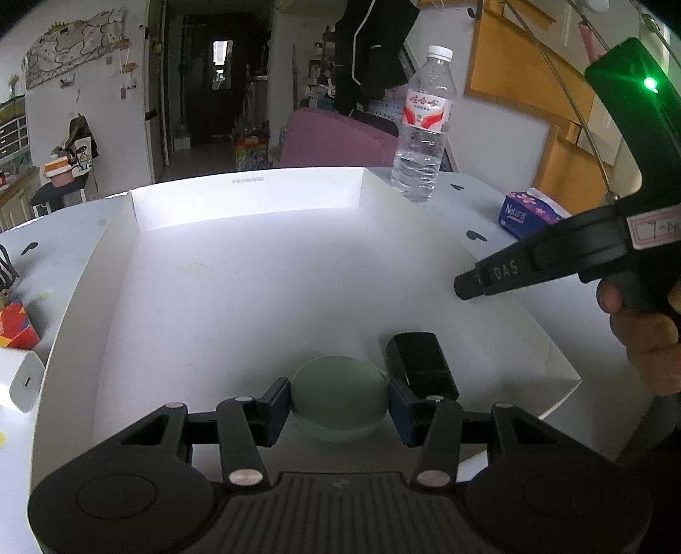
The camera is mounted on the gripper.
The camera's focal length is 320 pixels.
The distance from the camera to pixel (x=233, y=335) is 0.199m.
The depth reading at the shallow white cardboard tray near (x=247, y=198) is 0.316m.
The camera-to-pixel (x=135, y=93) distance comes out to 1.587m.
